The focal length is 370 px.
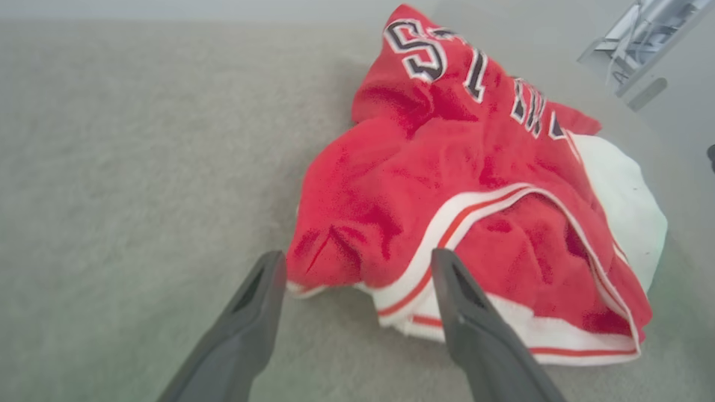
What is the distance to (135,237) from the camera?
0.145 meters

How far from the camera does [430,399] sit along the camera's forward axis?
0.502 feet

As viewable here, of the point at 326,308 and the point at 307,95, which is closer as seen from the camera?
the point at 326,308

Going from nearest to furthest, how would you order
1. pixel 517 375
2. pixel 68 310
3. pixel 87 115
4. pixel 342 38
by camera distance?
pixel 517 375
pixel 68 310
pixel 87 115
pixel 342 38

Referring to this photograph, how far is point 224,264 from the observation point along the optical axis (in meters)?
0.151

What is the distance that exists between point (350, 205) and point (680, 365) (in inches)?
10.12

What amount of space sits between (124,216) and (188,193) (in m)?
0.026

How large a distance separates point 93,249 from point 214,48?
14.6 cm

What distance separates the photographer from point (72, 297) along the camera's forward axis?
5.01 inches

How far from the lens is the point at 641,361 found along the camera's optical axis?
0.717 ft

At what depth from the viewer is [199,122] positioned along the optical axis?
189mm

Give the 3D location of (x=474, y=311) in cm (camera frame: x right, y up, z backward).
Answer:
(2.5, -2.4, -7.8)

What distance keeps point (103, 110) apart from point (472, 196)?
177 millimetres

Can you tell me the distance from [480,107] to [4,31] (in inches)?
10.35

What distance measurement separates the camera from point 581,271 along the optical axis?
0.183 m

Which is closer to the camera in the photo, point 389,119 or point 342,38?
point 389,119

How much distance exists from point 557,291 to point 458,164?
7.8cm

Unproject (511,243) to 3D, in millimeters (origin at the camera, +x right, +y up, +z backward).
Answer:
(66, -18, -156)

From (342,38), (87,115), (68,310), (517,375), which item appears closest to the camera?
(517,375)

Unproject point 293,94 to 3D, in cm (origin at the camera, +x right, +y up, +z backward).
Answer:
(-4.0, 6.5, -22.5)

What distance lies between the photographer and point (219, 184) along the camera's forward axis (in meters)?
0.170

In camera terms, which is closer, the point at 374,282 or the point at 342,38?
the point at 374,282

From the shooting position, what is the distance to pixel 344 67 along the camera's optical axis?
26.1 cm
